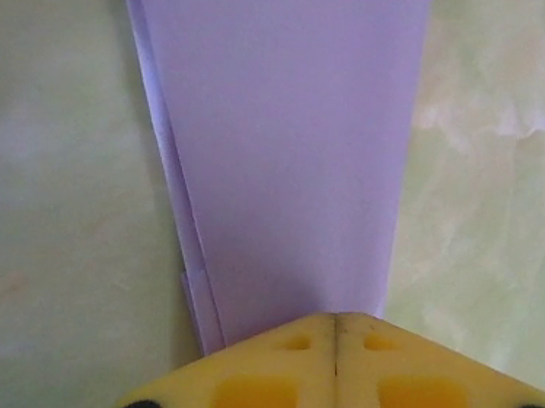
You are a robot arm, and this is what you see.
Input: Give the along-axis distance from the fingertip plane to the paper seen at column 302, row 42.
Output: Looks like 0.9cm.
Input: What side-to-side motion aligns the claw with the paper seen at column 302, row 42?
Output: I'd say 0.5cm to the left.
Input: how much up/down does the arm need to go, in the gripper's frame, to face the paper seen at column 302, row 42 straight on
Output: Should be 4.3cm up.
